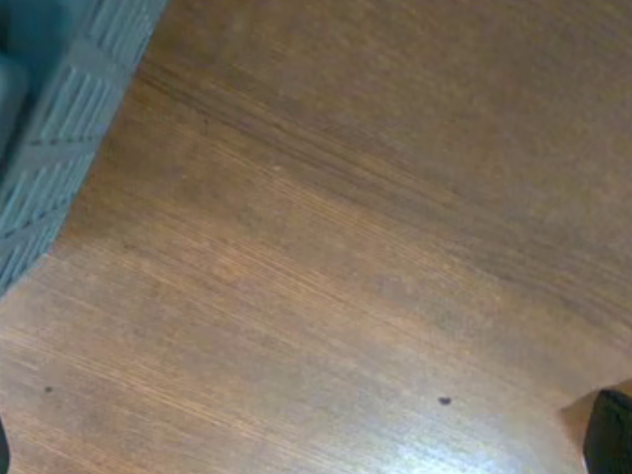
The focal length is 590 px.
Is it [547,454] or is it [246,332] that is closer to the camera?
[246,332]

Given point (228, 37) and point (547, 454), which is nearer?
point (228, 37)

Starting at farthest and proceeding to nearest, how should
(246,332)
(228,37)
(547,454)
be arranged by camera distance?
(547,454) > (246,332) > (228,37)

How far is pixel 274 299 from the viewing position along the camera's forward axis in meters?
0.386

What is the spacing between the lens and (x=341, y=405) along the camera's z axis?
0.402 meters

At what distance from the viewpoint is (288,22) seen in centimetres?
36.3

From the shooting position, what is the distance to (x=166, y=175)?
0.367m

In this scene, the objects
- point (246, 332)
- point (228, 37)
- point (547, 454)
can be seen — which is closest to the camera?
point (228, 37)

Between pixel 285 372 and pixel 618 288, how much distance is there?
236 millimetres

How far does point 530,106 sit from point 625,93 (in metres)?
0.067

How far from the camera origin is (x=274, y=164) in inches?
14.72

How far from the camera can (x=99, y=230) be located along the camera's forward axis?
1.203ft

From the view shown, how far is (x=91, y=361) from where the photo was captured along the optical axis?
0.378m

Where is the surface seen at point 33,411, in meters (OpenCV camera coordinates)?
(-0.182, 0.112, 0.378)

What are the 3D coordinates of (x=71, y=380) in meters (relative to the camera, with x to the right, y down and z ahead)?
(-0.157, 0.092, 0.378)

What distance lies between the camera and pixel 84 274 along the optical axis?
369 millimetres

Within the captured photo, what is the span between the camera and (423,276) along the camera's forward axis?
0.396 m

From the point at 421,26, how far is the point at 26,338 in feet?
1.046

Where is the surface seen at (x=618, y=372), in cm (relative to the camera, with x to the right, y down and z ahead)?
(21.2, 9.5, 42.2)

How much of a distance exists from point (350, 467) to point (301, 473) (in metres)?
0.034

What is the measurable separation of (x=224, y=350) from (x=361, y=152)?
156 millimetres

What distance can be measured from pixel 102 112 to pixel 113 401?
0.197 meters

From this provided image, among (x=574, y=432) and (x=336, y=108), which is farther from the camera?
(x=574, y=432)
